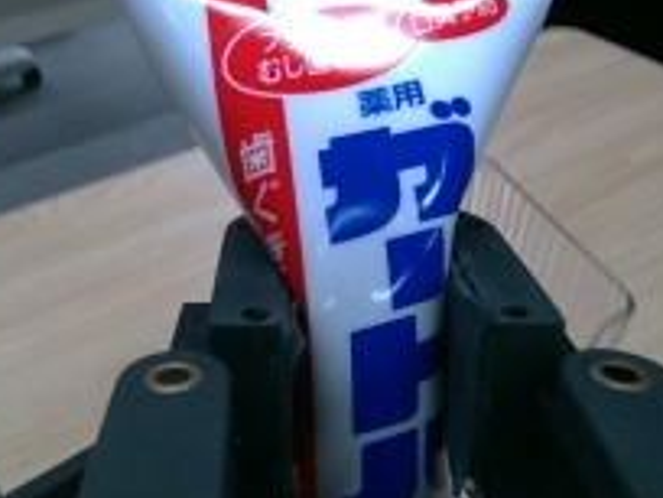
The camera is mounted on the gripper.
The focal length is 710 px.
Does the surface at (524,372) appear deeper in the image than the surface at (651,281)? Return a boolean. Answer: false
Compute the depth of the surface at (453,320) in camera coordinates. Measure in mm. Roughly is fine. Answer: 88 millimeters
Depth reading at the surface at (648,157)? Measure in mm. Roughly is fine. Answer: 497 millimeters
Need depth of the surface at (619,24) from the camera. Measure in mm. Roughly is fine. Answer: 1247 millimeters
